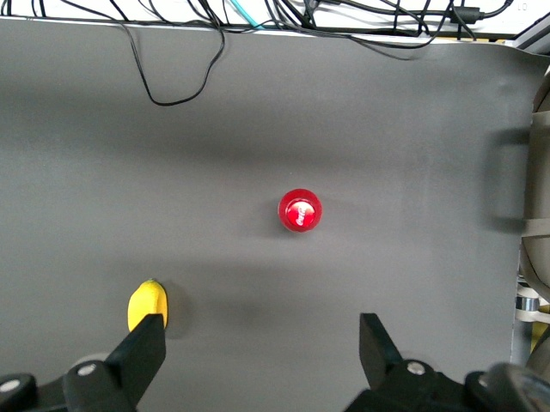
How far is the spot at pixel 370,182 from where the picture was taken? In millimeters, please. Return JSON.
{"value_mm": 490}

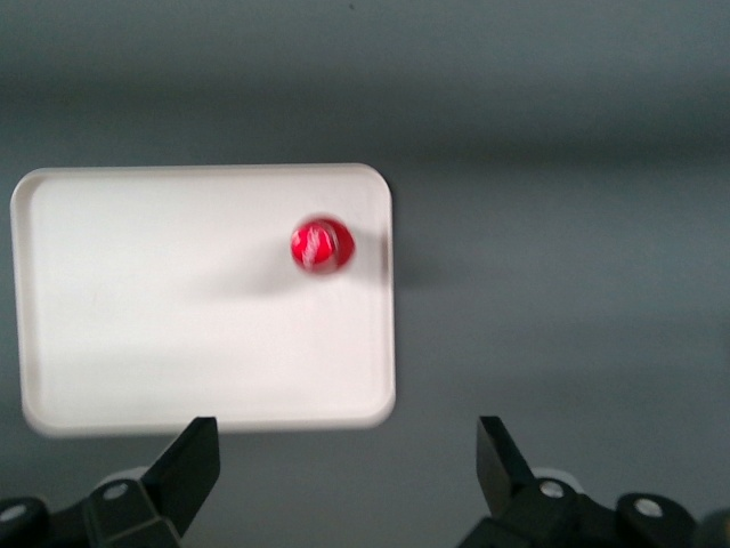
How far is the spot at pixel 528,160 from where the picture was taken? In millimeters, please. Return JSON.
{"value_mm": 463}

